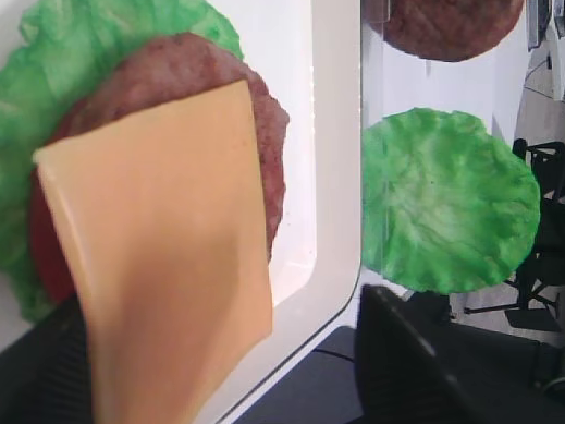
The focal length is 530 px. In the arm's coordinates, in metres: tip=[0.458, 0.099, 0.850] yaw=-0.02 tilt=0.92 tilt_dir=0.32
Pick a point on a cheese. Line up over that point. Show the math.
Cheese: at (155, 194)
Where the gripper would land: (189, 293)
Gap right in the image ≈ -0.011 m
Gap up in the image ≈ 0.026 m
Image right, in the arm's axes = (cos(yaw), sin(yaw)) = (cos(-0.02), sin(-0.02)) = (1.000, -0.020)
Image up, in the arm's axes = (-sin(yaw), cos(yaw)) = (0.020, 1.000)
Move = gap right × image right + gap up × image up = -0.011 × (1.000, -0.020) + 0.026 × (0.020, 1.000) = (-0.010, 0.026) m
Target = tip + move = (0.458, 0.099) + (-0.010, 0.026) = (0.448, 0.125) m
Distance to move = √((-0.010)² + 0.026²) = 0.028 m
Lined up before moving (within 0.02 m)? 0.028 ≥ 0.02, so no
